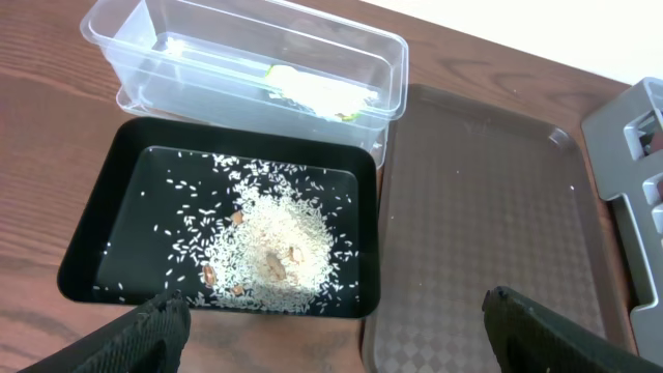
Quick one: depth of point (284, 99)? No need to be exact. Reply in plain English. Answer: It's 14 inches away.
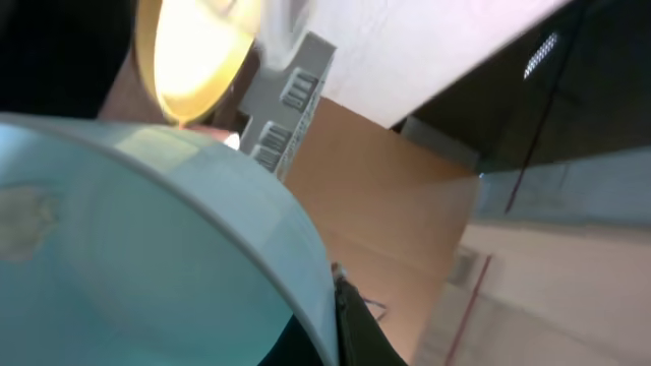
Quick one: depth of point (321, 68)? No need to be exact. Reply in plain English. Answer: It's 20 inches away.
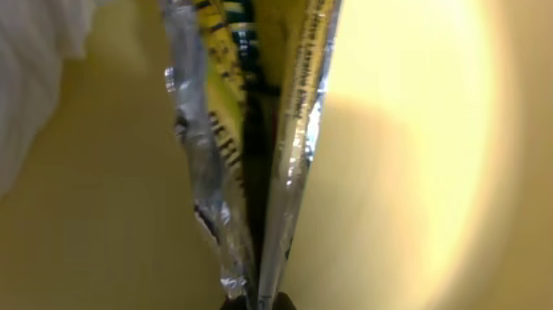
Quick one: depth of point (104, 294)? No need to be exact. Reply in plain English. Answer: It's 4 inches away.
